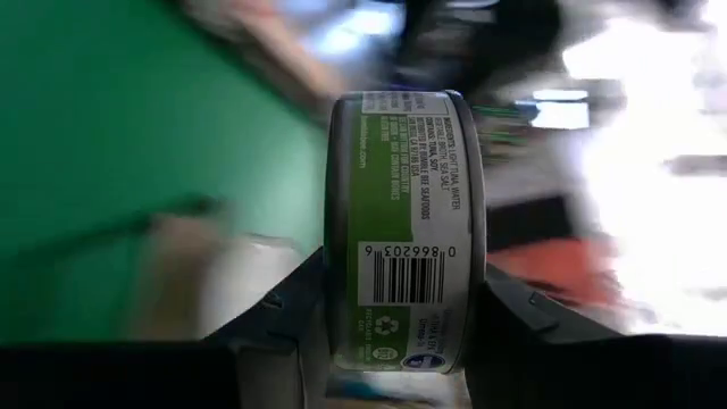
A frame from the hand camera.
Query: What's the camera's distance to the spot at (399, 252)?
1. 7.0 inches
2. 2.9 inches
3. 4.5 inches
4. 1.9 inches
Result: 2
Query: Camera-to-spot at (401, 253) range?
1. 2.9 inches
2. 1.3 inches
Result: 1
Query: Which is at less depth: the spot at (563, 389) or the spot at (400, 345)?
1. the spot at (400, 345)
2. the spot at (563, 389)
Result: 2
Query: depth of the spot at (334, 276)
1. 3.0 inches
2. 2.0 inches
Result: 1
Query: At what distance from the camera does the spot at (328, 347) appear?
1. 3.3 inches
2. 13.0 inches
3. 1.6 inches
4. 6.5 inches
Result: 1
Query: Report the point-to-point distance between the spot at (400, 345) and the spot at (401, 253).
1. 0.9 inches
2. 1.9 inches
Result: 1
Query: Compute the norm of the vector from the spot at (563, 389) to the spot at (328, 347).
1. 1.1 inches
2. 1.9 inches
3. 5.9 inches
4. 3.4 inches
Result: 2
